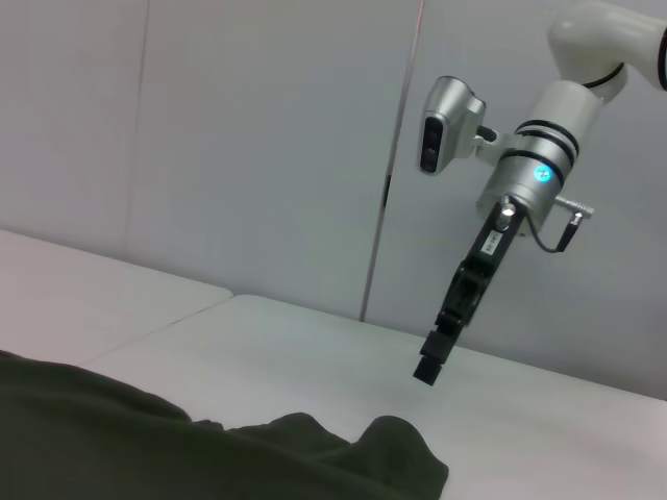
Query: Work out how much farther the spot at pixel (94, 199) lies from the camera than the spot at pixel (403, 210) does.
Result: 12 centimeters
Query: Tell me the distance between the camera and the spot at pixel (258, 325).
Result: 74 centimeters
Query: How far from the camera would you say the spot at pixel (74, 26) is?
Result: 89 centimeters
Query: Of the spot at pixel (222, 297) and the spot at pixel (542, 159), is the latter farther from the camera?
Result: No
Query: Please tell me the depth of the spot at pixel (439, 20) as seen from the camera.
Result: 76 centimeters
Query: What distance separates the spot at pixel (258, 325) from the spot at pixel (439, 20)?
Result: 42 centimeters
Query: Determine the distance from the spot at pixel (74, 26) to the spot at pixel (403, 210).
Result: 52 centimeters
